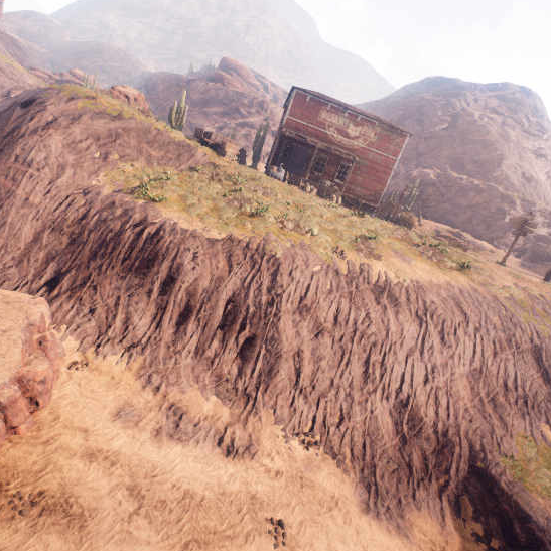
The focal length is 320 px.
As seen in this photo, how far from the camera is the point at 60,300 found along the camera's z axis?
36.9ft

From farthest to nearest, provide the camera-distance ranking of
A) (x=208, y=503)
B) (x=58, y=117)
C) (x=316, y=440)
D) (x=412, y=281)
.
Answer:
1. (x=58, y=117)
2. (x=412, y=281)
3. (x=316, y=440)
4. (x=208, y=503)

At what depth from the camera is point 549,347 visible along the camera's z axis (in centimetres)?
1354

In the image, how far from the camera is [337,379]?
443 inches

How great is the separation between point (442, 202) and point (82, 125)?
38483mm

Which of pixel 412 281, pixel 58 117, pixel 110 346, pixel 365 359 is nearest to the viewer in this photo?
pixel 110 346

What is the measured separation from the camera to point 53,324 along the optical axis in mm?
10641

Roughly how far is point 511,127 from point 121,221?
206 ft

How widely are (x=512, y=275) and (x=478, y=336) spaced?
6.26 m

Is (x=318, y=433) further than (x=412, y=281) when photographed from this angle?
No

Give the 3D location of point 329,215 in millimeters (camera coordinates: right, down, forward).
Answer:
(3051, -3431, 18279)

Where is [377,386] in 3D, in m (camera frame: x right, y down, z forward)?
(3.48, 3.80, 11.33)

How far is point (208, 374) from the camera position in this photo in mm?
10985

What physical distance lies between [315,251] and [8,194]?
13.1m

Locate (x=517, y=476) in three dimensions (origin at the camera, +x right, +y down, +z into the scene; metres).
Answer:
(7.28, 6.07, 10.19)

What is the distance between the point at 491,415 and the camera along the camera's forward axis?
11.6 meters

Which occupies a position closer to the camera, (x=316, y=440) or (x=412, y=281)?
(x=316, y=440)

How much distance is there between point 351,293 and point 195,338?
6013 mm

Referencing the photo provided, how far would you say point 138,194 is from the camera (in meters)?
13.9

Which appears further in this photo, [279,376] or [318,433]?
[279,376]

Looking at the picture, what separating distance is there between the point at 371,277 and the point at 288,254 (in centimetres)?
348

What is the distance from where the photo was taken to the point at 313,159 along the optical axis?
24.8m

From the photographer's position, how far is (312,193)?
80.9 feet
